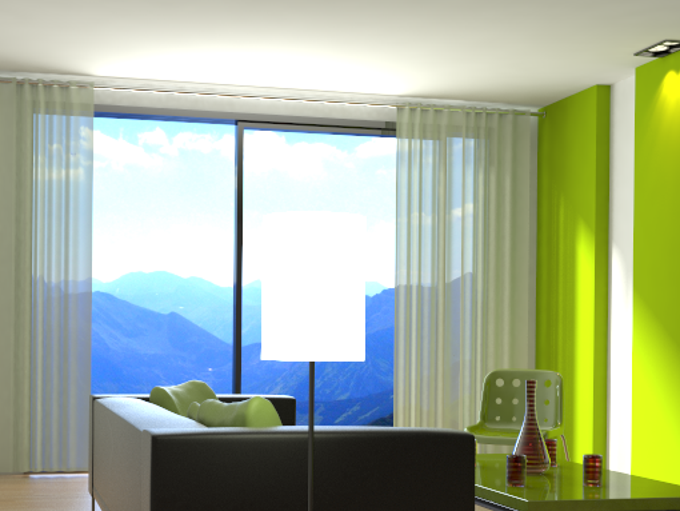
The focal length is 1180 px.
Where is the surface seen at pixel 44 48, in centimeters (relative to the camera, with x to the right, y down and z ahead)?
(-177, -123, 714)

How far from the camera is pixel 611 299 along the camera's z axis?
7.93m

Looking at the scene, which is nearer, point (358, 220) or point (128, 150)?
point (358, 220)

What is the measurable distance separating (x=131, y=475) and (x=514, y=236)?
5.18 metres

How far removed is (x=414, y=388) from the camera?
835cm

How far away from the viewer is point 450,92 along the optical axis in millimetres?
8336

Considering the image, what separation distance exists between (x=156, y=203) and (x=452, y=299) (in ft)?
21.7

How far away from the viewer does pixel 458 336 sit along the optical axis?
8469 mm

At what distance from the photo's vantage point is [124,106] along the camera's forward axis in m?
8.05

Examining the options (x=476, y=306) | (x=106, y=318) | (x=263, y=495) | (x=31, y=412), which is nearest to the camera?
(x=263, y=495)

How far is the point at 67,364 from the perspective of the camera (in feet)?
25.2

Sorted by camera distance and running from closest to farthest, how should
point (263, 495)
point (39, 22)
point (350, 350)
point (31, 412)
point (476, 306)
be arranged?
1. point (350, 350)
2. point (263, 495)
3. point (39, 22)
4. point (31, 412)
5. point (476, 306)

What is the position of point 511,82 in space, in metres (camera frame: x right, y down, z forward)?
(1.13, -1.14, 8.00)

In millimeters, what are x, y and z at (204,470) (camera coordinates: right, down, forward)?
(-394, 625, 3400)

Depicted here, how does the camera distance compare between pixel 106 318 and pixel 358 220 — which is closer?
pixel 358 220

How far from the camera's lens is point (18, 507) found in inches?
242

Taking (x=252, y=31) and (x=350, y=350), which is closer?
(x=350, y=350)

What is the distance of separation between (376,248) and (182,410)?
922cm

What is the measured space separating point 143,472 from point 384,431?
747mm

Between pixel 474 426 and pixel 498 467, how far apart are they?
3.97 feet

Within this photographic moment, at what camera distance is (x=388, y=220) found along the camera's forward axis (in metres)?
14.6

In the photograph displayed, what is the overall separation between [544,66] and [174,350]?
7.81 meters

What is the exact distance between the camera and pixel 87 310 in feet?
25.5
